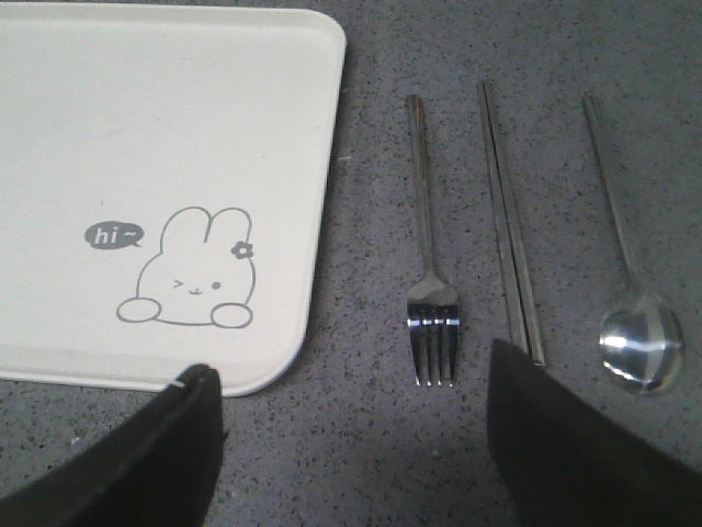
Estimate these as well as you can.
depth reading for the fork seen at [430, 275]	10.6 in.
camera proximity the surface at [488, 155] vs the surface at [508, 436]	The surface at [508, 436].
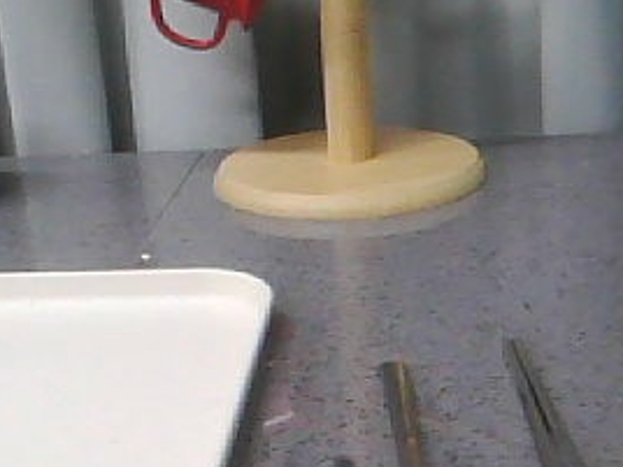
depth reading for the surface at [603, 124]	27.6 in.
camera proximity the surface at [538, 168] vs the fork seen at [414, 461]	The fork seen at [414, 461].
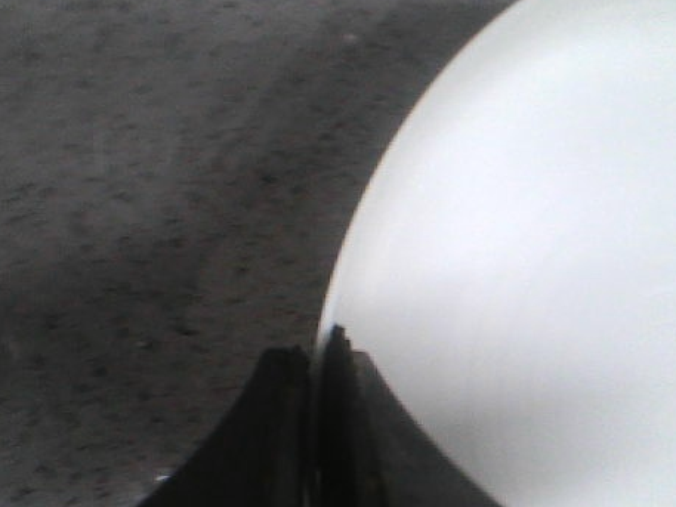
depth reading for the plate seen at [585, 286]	7.0 in.
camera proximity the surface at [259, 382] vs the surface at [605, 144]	The surface at [259, 382].
